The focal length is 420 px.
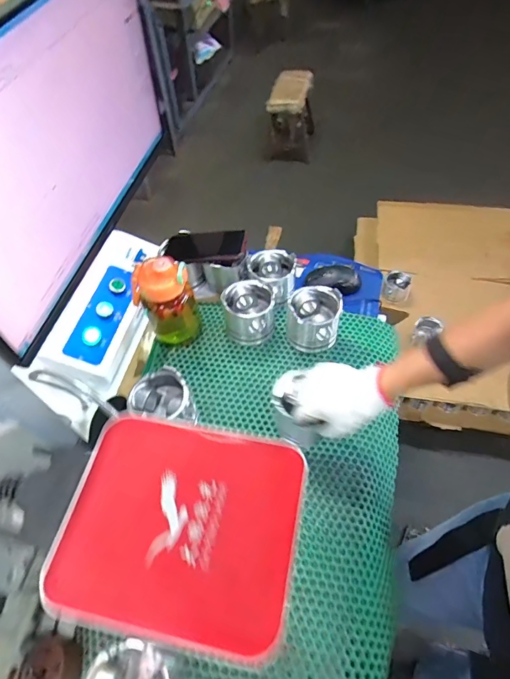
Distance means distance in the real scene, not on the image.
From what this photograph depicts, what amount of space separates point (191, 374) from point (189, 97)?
236.6 cm

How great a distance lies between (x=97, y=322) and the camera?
2.528 ft

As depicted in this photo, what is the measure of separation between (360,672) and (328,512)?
0.587 ft

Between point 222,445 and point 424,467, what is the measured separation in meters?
1.367

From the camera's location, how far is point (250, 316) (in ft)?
2.327

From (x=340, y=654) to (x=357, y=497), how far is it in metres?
0.186

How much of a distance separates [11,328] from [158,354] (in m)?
0.323

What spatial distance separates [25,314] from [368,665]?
1.899 ft

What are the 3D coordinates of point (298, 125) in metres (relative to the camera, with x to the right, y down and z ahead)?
(0.237, -1.179, 2.302)

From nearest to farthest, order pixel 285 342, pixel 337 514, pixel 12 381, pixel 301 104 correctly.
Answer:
pixel 12 381, pixel 337 514, pixel 285 342, pixel 301 104

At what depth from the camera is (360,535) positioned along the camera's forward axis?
573 millimetres

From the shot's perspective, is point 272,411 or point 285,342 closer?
point 272,411

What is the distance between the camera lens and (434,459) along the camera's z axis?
143.2 cm

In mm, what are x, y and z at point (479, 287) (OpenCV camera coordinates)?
(906, -208, 1685)

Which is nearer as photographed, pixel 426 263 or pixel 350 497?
pixel 350 497

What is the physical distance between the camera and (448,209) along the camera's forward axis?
1.858 metres

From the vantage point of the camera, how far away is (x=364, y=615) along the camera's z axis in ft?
1.729

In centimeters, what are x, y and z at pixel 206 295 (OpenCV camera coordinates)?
(-10.2, -9.2, 87.7)

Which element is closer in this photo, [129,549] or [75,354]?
[129,549]

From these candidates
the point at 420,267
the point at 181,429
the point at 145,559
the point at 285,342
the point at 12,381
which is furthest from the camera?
the point at 420,267

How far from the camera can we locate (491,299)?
1.707 m

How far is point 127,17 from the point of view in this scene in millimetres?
568

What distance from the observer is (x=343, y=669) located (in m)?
0.494
